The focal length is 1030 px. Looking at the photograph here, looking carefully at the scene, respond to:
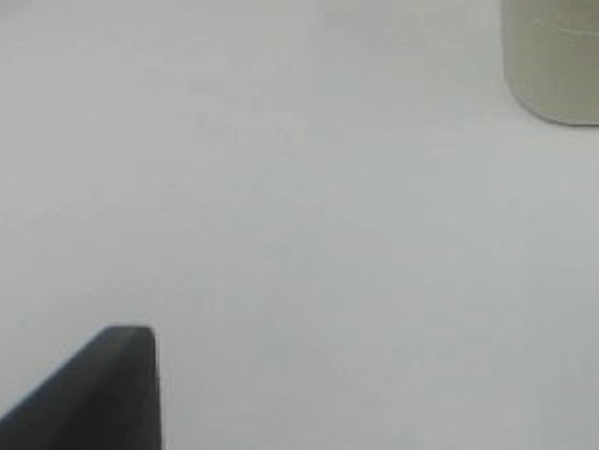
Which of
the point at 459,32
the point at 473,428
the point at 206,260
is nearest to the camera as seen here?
the point at 473,428

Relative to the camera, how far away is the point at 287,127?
473mm

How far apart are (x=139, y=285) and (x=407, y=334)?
0.364 ft

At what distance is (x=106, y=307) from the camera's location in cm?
42.8

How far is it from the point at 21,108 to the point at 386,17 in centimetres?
17.8

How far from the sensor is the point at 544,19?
0.404 meters

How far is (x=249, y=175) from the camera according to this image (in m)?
0.460

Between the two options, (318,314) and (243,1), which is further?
(243,1)

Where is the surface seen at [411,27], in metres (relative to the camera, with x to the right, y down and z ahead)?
(0.055, -0.097, 0.501)

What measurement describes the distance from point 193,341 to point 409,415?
89 mm

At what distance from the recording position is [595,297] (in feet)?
1.340

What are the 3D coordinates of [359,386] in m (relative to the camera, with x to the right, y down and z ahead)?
(0.023, 0.061, 0.398)

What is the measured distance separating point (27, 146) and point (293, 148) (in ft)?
0.392

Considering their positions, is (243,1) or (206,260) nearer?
(206,260)

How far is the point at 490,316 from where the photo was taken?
0.409 meters

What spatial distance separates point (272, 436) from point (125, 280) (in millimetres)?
93

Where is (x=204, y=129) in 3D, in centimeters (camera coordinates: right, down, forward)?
(-4.3, -4.4, 47.7)

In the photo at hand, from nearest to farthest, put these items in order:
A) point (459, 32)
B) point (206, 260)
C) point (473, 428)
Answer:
point (473, 428) < point (206, 260) < point (459, 32)

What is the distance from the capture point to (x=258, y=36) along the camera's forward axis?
0.508 m

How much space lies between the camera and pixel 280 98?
48.3 cm

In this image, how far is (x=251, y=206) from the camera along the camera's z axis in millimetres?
450

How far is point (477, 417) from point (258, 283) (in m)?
0.104

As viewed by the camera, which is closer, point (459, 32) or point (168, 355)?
point (168, 355)
